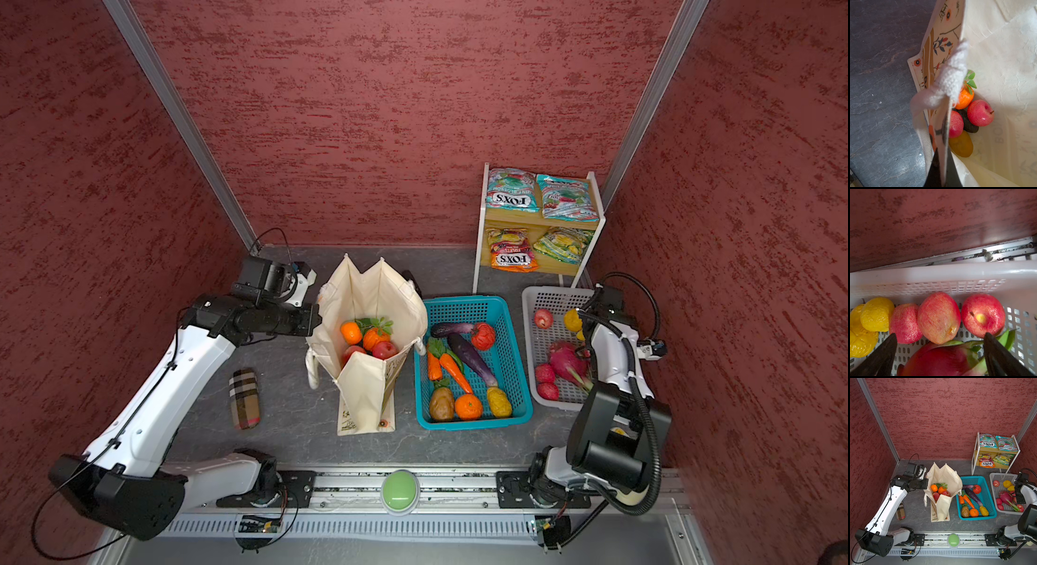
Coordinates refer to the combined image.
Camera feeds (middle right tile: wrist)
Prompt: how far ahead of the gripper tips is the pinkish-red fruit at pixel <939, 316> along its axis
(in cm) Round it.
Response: 3 centimetres or so.

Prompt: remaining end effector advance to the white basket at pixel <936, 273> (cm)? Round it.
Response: Estimated 4 centimetres.

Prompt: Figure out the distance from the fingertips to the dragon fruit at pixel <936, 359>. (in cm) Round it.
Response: Distance is 6 centimetres.

